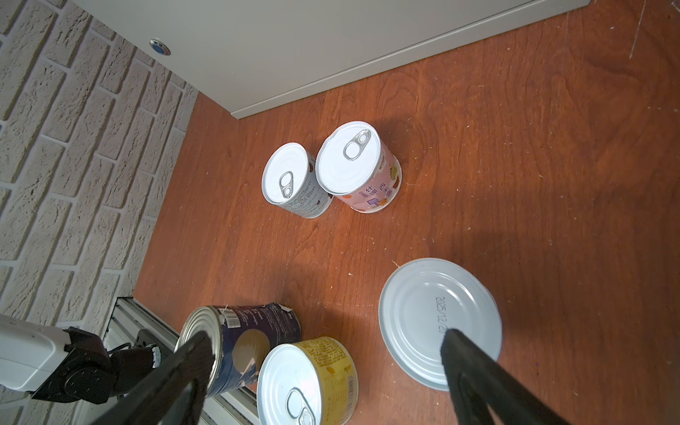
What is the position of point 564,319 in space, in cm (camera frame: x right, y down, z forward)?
(16.6, 7.3, 16.6)

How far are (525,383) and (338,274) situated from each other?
0.572 feet

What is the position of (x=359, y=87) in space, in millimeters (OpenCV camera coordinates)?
(48, -161, 342)

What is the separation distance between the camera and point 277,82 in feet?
1.282

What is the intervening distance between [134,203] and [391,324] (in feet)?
2.525

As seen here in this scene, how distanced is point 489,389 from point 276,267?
0.298 metres

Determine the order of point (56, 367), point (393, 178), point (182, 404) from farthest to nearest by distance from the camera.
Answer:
point (56, 367)
point (393, 178)
point (182, 404)

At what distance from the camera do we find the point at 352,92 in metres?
0.347

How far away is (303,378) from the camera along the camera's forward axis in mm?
201

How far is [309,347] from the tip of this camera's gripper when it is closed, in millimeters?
145

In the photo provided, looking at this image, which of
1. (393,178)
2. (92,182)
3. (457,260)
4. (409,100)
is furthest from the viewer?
(92,182)

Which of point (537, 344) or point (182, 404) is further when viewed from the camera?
point (537, 344)

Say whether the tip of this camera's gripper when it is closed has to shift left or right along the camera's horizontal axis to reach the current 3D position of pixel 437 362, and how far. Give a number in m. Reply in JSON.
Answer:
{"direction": "right", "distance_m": 0.072}

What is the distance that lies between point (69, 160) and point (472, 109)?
82.0 cm

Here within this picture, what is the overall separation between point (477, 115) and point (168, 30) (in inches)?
16.20

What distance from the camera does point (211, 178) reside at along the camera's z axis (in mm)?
525

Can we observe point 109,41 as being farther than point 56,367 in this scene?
Yes

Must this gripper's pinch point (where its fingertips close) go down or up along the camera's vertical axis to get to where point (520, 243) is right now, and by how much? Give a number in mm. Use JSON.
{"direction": "up", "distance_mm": 23}

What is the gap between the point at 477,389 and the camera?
0.074 meters

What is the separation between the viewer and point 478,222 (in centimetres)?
21.2

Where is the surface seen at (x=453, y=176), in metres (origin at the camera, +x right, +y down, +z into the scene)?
(0.126, -0.029, 0.235)

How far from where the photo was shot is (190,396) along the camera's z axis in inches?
3.18

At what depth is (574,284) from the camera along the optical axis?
0.167m

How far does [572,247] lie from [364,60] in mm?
283

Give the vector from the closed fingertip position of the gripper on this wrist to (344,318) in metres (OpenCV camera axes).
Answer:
(0.021, 0.063, 0.165)

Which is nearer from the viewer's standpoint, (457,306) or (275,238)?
(457,306)

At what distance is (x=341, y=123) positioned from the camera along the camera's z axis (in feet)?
1.127
